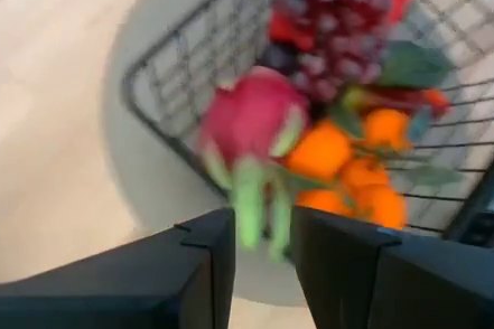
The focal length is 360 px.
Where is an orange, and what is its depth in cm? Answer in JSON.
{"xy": [318, 156], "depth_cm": 23.4}
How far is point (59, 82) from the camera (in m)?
0.330
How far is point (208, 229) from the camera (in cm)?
7.5
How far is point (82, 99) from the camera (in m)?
0.331
